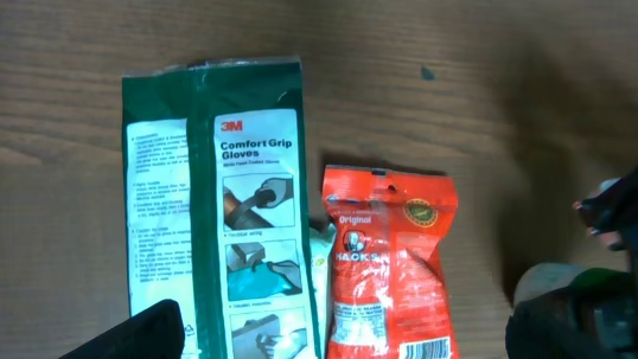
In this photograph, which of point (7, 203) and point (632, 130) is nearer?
point (7, 203)

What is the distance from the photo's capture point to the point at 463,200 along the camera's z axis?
0.34 metres

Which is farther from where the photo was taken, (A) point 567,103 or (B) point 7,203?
(A) point 567,103

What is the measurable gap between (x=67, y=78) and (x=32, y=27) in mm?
46

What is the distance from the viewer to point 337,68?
1.103 ft

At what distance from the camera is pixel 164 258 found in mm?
278

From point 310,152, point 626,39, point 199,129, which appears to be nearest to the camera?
point 199,129

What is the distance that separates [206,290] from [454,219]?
21.4 cm

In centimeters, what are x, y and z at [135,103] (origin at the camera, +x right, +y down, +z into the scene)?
(-14.0, -5.8, 30.4)

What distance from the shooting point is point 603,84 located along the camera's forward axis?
37.5cm

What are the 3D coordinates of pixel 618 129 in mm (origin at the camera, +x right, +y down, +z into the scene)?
(306, -51, 372)

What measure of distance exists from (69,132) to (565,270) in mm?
403

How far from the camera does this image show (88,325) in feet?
0.94

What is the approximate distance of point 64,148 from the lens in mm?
299

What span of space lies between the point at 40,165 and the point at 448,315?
13.01 inches

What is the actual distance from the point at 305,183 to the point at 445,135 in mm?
144

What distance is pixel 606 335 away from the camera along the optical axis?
201mm

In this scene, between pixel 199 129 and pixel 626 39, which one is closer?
pixel 199 129

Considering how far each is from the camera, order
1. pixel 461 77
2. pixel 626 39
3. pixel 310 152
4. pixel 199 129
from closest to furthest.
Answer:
pixel 199 129 → pixel 310 152 → pixel 461 77 → pixel 626 39

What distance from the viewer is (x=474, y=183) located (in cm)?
34.3

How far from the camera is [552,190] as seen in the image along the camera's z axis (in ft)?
1.16

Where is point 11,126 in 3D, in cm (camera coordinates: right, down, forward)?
(-22.5, -3.9, 29.6)

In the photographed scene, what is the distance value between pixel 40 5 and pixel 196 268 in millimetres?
236
